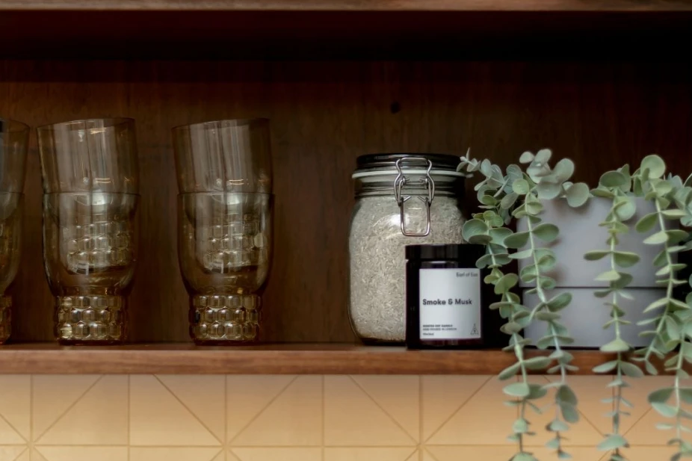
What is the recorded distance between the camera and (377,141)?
3.88ft

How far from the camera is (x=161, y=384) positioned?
1224 mm

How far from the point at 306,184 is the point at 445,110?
192 mm

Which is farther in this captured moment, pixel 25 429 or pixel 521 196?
pixel 25 429

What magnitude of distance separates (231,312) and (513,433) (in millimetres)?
323

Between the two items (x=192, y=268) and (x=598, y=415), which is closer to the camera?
(x=192, y=268)

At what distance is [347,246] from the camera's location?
3.79 ft

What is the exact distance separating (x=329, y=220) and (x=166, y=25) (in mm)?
320

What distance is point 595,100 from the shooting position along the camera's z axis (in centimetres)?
119

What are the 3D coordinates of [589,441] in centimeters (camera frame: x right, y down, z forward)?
(31, 27, 123)

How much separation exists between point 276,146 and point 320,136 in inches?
2.2

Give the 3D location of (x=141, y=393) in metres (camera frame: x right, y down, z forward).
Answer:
(-0.26, 0.21, 1.22)

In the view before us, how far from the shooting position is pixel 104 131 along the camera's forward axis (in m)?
1.02

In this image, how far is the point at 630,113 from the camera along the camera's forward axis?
119cm

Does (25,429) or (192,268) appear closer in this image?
(192,268)

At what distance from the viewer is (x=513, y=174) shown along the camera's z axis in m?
0.95

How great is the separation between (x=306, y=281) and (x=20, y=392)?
39 centimetres

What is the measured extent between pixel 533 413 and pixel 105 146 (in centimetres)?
62

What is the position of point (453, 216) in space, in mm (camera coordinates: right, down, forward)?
(112, -15, 1020)

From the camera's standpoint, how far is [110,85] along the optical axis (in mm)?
1184

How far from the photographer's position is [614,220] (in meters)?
0.90
